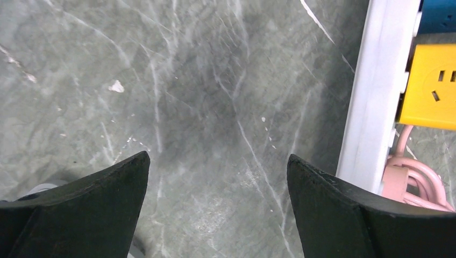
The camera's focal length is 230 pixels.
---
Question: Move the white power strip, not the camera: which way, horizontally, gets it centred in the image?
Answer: left

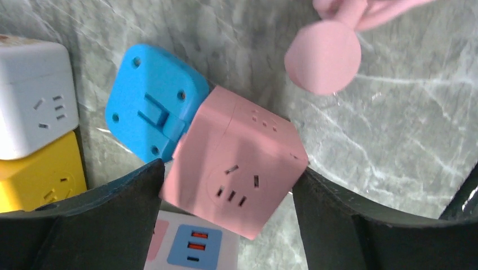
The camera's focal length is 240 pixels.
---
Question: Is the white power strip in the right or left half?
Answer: left

